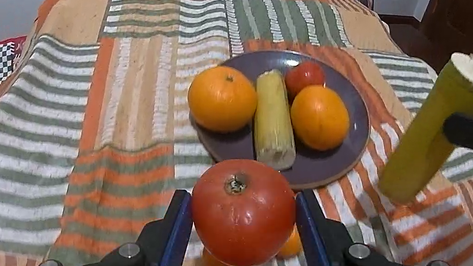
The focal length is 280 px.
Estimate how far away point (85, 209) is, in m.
0.206
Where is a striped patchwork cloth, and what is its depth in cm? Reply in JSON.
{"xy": [77, 153], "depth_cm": 25.8}
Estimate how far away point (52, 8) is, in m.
0.350
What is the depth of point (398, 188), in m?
0.176
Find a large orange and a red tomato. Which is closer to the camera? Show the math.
Large orange: pixel (223, 99), depth: about 25.4 cm
Red tomato: pixel (243, 205), depth: about 10.5 cm
Depths: 10.5 < 25.4
Closer: red tomato
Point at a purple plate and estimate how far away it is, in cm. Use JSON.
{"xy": [315, 169], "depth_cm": 26.3}
